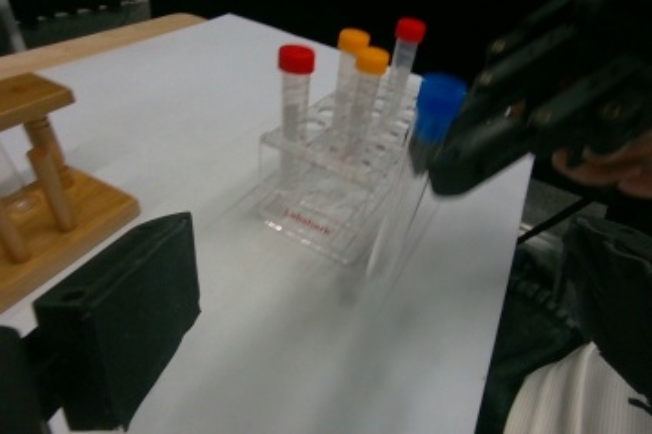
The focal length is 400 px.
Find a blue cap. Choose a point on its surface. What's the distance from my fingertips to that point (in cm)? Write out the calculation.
Where the fingertips would meet: at (373, 242), depth ≈ 11.4 cm
Blue cap: at (442, 88), depth ≈ 14.0 cm
Forward = object depth − fingertip depth = 14.0 − 11.4 = 2.6 cm
Right of the fingertips ≈ 2.7 cm
Down from the fingertips ≈ -5.3 cm
Total distance = √(forward² + right² + down²) = √(2.6² + 2.7² + (-5.3)²) = 6.5 cm
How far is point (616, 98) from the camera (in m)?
0.144
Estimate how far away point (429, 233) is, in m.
0.316
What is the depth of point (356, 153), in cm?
25.8
